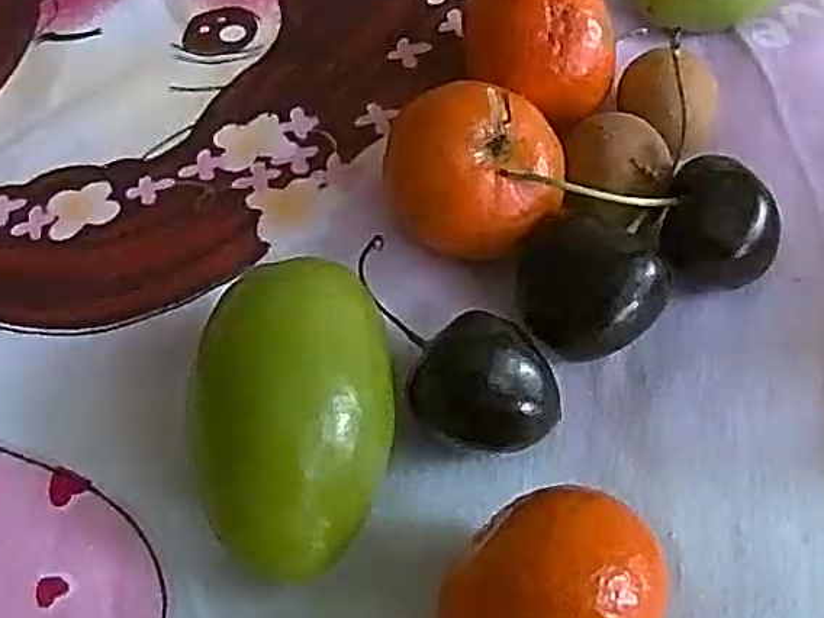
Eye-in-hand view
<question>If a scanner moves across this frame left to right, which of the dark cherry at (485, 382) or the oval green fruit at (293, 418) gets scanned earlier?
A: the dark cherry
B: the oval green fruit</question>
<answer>B: the oval green fruit</answer>
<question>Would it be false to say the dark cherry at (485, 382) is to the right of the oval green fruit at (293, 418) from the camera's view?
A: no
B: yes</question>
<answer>A: no</answer>
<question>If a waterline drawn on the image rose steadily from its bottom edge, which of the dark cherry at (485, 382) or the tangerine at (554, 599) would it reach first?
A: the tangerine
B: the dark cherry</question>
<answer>A: the tangerine</answer>
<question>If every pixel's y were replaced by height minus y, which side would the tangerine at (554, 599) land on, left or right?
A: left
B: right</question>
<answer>B: right</answer>
